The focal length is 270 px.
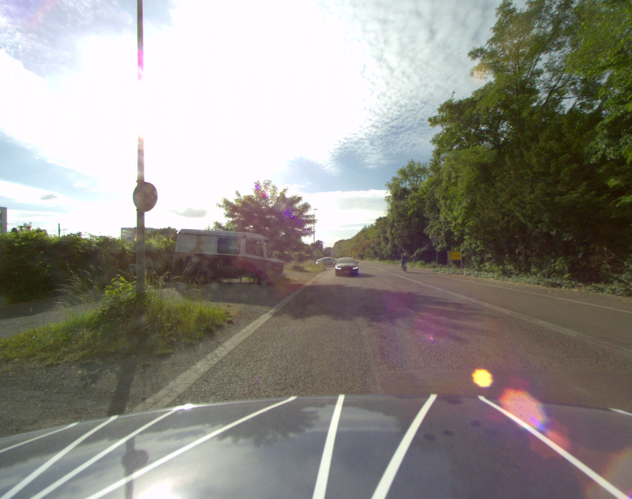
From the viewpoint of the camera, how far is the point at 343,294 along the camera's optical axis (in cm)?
1215

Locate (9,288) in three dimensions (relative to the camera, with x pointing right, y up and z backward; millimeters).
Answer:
(-8431, -1101, -8413)

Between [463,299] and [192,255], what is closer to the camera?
[463,299]

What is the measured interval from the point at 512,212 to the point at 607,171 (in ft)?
10.7

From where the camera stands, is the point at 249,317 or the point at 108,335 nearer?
the point at 108,335

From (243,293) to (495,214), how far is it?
36.9ft

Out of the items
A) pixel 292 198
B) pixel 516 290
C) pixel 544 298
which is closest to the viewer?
pixel 544 298

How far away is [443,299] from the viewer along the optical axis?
984 cm

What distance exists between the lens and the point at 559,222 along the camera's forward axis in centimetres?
803

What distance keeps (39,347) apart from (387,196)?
2251 inches

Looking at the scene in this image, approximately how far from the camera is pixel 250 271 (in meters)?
13.8

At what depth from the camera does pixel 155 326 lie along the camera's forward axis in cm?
514

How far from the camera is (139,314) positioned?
17.7ft

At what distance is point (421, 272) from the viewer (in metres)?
24.3

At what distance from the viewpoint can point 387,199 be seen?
56.2 metres

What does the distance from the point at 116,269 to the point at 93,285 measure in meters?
1.66

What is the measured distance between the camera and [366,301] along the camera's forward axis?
9.92 meters

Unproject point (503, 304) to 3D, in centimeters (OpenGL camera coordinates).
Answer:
(607, -176, -817)

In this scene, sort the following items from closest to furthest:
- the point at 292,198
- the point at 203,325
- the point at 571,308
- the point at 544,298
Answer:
the point at 203,325 < the point at 571,308 < the point at 544,298 < the point at 292,198

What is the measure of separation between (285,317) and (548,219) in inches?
351

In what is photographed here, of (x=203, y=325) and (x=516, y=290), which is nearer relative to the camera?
(x=203, y=325)

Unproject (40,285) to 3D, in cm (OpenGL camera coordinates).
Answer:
(-854, -114, -939)

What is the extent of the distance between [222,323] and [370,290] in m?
8.26
